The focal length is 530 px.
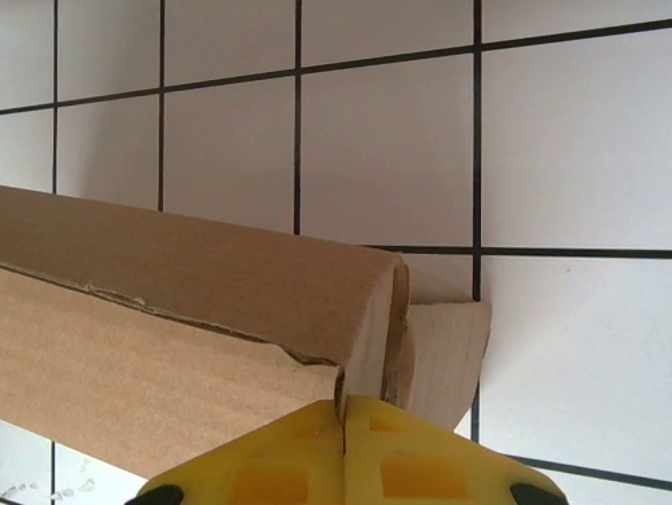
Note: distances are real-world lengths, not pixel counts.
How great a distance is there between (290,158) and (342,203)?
42mm

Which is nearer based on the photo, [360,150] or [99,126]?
[360,150]

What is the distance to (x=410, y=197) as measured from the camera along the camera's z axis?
10.74 inches

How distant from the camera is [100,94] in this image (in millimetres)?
357

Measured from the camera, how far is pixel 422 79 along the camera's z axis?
0.880 feet

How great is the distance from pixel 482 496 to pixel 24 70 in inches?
17.51

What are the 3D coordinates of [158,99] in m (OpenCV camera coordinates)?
(-0.116, -0.100, 0.338)

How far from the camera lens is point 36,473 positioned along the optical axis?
15.39 inches

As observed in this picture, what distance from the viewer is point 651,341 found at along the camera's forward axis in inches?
9.12

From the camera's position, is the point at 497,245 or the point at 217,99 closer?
the point at 497,245

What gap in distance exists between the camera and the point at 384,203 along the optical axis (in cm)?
27.9

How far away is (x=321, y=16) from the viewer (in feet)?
0.951

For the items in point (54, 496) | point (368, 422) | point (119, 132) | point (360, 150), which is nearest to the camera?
point (368, 422)

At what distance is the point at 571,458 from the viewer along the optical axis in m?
0.246

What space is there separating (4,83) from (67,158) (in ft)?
0.307

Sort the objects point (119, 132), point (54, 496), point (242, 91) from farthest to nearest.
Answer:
point (54, 496) > point (119, 132) > point (242, 91)

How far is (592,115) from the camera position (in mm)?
238

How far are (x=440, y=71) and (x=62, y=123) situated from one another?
273 mm

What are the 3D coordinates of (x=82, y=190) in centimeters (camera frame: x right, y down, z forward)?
(-17.9, -4.4, 36.7)

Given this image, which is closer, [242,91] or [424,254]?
[424,254]

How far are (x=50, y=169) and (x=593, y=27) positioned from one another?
14.14 inches

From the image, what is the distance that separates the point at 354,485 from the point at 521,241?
209 millimetres

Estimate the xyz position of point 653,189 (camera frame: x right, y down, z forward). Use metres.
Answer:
(0.139, -0.028, 0.229)
